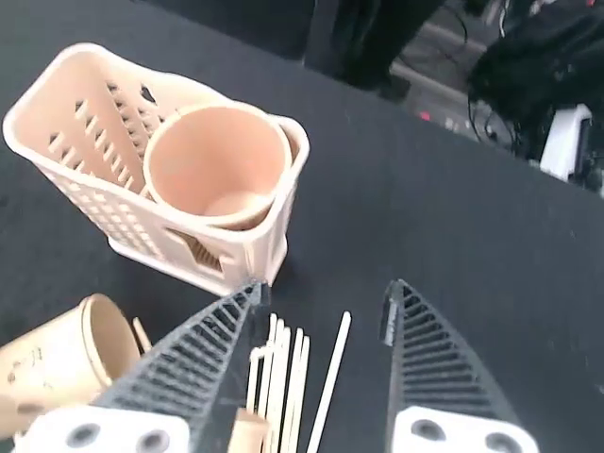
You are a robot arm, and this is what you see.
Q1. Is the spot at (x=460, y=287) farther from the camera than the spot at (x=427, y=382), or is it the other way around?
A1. The spot at (x=460, y=287)

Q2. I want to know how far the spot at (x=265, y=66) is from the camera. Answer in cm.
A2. Approx. 43.1 cm

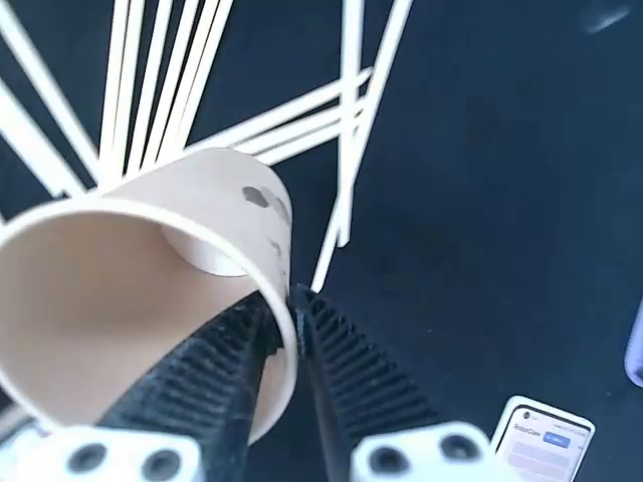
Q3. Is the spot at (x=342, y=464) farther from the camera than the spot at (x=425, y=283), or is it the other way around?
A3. The spot at (x=425, y=283)

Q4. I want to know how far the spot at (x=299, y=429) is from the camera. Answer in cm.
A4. Approx. 28.6 cm

